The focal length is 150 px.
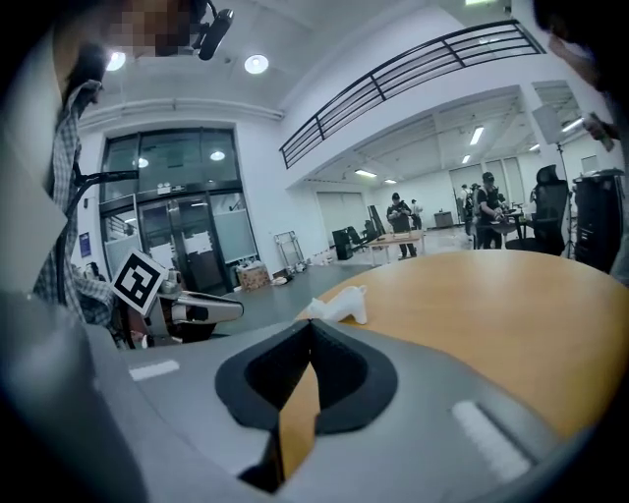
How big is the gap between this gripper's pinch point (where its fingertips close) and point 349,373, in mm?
53

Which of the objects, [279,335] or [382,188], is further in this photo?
[382,188]

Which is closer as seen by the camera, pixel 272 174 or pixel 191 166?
pixel 191 166

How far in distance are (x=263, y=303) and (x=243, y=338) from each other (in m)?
2.369

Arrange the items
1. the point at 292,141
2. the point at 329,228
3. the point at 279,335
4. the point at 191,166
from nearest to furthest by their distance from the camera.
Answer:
the point at 279,335 → the point at 191,166 → the point at 292,141 → the point at 329,228

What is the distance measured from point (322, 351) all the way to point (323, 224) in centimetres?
427.7

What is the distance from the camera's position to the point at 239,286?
3000 millimetres

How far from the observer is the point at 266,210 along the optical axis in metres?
3.266

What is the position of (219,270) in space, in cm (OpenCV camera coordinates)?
(-194.3, 46.9, 277.7)

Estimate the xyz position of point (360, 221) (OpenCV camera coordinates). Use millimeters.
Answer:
(1677, -958, 5227)

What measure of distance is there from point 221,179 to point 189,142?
3.916 ft

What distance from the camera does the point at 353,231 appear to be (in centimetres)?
468.9

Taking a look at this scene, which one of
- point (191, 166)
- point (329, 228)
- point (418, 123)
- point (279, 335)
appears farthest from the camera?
point (329, 228)

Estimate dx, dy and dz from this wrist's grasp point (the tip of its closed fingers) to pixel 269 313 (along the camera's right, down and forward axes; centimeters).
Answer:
(-57.0, 81.3, 172.1)

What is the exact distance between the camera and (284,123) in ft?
10.505

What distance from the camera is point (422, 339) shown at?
0.218 metres

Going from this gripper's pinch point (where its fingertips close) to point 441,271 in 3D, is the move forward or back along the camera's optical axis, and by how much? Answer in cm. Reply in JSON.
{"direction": "forward", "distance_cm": 30.2}

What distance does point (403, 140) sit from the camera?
231.8cm

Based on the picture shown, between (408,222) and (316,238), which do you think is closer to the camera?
(408,222)

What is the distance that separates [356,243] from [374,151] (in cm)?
269.4

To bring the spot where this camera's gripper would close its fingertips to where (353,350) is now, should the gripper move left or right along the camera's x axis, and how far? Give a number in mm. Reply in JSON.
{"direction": "right", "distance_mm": 26}

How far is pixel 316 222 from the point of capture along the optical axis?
4148 mm

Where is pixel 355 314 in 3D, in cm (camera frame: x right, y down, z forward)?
(9.4, 15.1, 31.5)

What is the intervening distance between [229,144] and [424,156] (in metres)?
4.903

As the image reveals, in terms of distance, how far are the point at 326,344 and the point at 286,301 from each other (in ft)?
7.292

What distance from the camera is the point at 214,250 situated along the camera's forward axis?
2.738 meters

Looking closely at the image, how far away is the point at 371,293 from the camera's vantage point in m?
0.442
